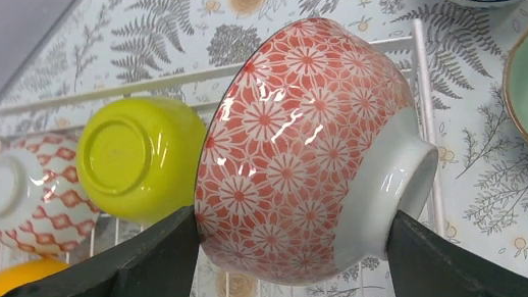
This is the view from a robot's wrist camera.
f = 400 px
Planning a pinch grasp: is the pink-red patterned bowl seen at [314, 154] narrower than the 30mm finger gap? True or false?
false
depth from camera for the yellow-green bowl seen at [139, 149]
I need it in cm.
29.3
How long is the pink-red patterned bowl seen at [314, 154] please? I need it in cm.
9.4
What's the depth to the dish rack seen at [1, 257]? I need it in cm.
42.1
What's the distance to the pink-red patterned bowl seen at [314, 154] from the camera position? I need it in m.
0.123
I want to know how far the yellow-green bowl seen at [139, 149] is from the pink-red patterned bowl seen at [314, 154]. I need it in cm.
20.9
